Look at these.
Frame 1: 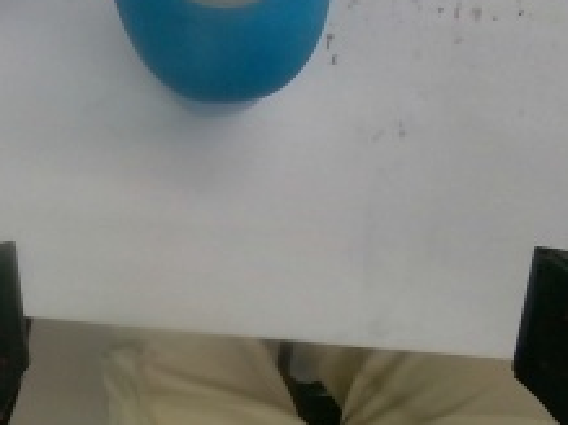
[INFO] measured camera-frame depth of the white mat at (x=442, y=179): 0.32 metres.
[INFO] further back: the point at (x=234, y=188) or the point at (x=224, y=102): The point at (x=234, y=188).
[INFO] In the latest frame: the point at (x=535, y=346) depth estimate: 0.09 metres.
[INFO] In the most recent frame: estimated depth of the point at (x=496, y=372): 0.48 metres.
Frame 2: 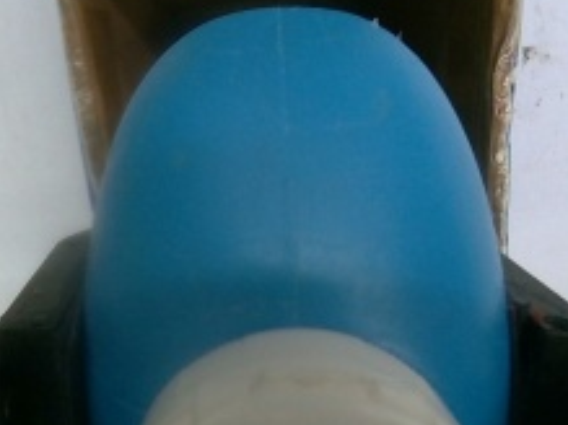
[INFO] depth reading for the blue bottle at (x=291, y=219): 0.07 metres.
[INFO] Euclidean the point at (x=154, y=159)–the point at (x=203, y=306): 0.02 metres.
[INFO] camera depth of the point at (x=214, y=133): 0.08 metres.
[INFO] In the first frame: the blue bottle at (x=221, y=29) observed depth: 0.12 metres.
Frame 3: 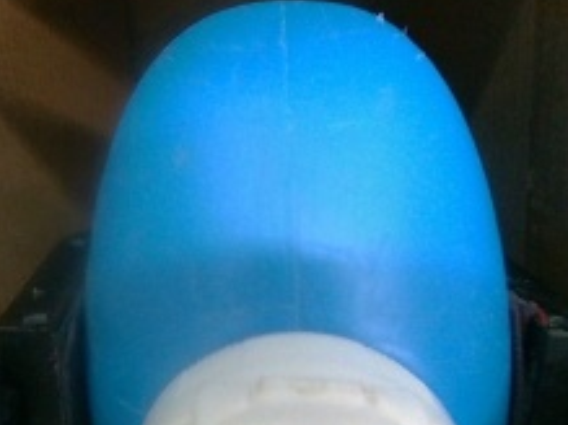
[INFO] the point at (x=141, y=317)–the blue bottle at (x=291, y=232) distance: 0.02 metres.
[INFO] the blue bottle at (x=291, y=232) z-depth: 0.07 metres.
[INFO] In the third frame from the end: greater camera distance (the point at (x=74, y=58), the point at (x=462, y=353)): The point at (x=462, y=353).
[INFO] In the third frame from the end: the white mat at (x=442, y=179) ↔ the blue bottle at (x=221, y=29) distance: 0.23 metres.
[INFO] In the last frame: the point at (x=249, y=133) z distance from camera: 0.07 metres.
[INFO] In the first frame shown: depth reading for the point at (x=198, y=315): 0.31 metres.
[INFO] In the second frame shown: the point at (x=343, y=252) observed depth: 0.07 metres.
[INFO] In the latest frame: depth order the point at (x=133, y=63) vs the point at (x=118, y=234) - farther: The point at (x=133, y=63).
